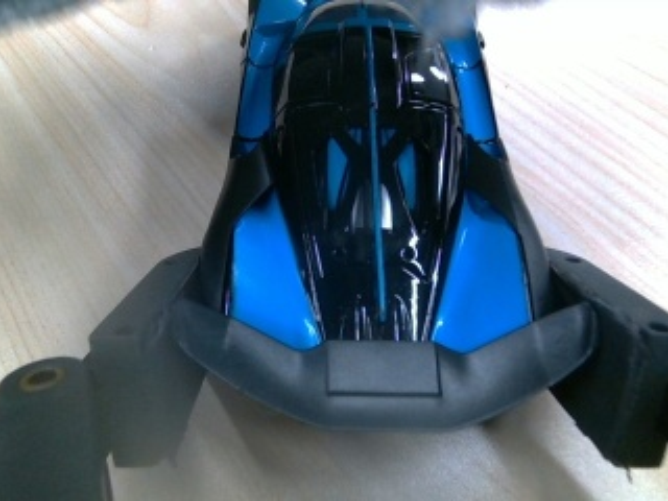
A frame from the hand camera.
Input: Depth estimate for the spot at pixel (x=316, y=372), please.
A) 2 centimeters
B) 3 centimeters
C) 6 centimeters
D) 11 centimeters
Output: C) 6 centimeters
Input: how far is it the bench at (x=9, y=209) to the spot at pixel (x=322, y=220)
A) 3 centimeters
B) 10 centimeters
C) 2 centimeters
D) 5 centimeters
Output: B) 10 centimeters
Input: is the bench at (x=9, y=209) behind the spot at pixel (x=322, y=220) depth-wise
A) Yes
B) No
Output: A) Yes
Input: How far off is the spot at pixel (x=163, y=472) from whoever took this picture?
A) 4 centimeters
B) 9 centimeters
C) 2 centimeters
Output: B) 9 centimeters
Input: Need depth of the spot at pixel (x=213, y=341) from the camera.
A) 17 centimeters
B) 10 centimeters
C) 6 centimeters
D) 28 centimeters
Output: C) 6 centimeters
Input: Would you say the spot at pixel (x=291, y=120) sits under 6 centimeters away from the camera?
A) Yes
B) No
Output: B) No
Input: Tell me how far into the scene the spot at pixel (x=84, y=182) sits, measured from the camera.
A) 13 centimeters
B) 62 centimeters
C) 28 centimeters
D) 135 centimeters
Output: A) 13 centimeters
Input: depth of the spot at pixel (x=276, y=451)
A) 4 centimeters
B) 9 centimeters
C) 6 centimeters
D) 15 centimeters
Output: B) 9 centimeters
